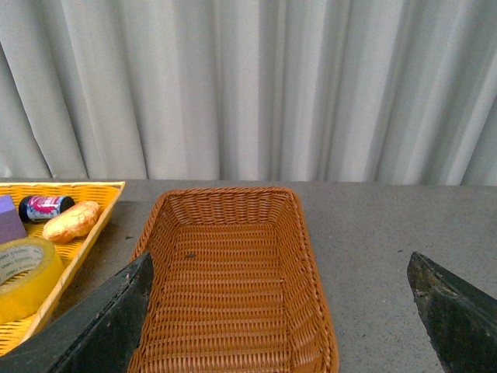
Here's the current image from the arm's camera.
In the image from the wrist camera, what shift lines the gripper up on the tape?
Left: 29 centimetres, down: 22 centimetres

I need to center on the brown basket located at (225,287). Shift left or right?
Left

What's the tool-frame vertical offset between the gripper's line and the brown basket?
Down: 26 centimetres

distance from camera to the tape?
37 centimetres

With 40 centimetres more along my pointing direction, would I still be short of the brown basket?
No

